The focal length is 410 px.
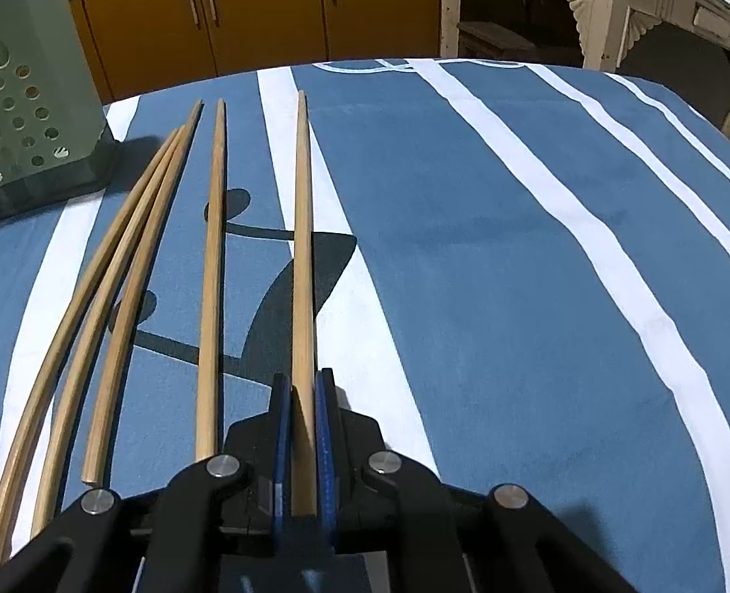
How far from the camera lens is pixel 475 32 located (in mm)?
972

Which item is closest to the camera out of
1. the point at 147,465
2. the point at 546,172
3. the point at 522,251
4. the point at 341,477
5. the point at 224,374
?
the point at 341,477

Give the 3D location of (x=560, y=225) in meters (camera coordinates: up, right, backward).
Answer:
(0.034, 0.099, -0.186)

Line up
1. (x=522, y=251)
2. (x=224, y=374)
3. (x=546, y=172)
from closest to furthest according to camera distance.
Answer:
1. (x=224, y=374)
2. (x=522, y=251)
3. (x=546, y=172)

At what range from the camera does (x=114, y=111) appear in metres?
0.264

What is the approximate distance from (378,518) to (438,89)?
0.973 feet

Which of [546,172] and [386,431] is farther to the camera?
[546,172]

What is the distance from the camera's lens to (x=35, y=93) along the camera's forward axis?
0.140m

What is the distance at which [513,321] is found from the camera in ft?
0.492

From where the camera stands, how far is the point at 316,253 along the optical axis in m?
0.168

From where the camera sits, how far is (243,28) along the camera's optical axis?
3.426 feet

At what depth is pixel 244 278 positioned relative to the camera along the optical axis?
15.9 centimetres

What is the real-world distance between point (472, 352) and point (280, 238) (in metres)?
0.094

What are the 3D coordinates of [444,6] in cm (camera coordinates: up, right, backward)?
(93.7, 29.9, -107.6)

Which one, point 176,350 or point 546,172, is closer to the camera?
point 176,350

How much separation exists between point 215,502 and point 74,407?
0.093 meters

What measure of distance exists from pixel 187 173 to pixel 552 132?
0.242m

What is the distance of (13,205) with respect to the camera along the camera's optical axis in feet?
0.600

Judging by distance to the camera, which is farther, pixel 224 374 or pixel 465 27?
pixel 465 27

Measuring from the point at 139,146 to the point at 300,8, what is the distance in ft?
3.775

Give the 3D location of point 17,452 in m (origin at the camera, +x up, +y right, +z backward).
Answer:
(-0.059, -0.122, -0.099)

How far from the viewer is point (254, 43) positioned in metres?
1.101

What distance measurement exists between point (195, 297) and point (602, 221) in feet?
0.669
